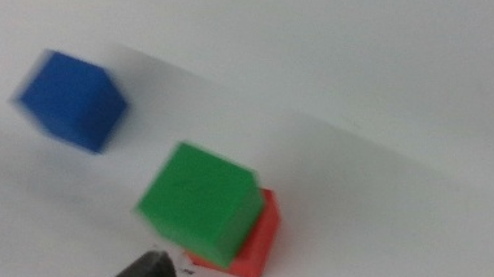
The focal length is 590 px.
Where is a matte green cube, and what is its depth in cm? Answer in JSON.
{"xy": [200, 206], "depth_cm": 33.3}
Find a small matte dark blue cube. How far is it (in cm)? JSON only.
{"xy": [73, 99], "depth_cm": 42.3}
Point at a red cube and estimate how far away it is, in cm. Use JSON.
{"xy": [247, 267], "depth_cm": 38.9}
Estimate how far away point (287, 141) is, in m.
0.467
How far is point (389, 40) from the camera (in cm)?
51.1
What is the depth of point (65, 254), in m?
0.428
